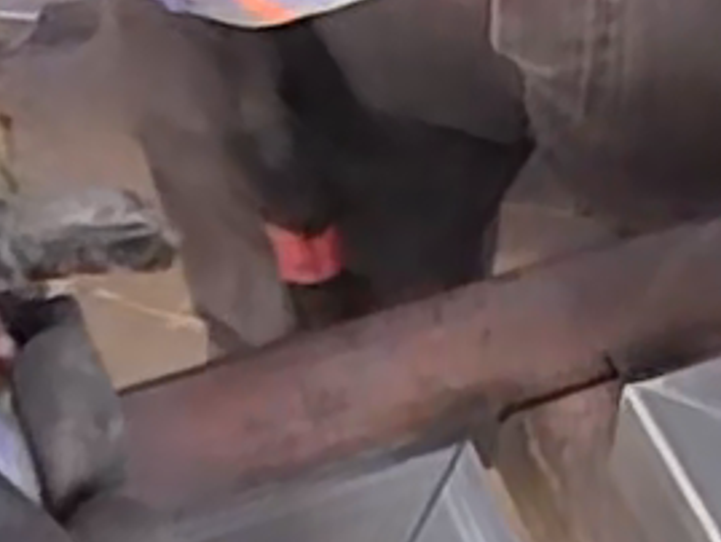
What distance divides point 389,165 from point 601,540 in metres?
0.284

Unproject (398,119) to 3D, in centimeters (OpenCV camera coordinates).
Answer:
(1.5, -6.1, 64.2)

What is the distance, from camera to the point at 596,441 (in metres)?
0.439

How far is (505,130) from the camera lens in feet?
2.115

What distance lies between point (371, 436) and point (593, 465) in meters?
0.066

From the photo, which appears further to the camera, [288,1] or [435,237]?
[435,237]

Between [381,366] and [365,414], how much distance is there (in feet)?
0.055

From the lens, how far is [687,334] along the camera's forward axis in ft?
1.550

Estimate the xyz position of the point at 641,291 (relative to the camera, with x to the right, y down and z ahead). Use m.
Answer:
(0.087, 0.006, 0.489)

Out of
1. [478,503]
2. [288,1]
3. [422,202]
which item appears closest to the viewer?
[478,503]

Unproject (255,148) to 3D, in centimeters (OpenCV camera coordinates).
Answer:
(-4.0, -4.8, 62.9)

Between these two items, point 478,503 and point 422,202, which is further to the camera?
point 422,202

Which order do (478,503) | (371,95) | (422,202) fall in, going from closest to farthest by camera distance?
(478,503)
(371,95)
(422,202)

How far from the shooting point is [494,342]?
477 mm

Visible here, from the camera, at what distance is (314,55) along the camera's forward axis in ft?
2.044

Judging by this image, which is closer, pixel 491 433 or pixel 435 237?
pixel 491 433

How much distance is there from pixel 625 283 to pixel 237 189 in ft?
0.625

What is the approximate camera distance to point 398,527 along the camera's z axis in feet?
1.197

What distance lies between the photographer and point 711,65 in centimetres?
55.5

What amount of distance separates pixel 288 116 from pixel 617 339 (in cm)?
20.1

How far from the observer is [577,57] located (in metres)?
0.540

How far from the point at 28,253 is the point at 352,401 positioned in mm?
211

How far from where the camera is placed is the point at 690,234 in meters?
0.506
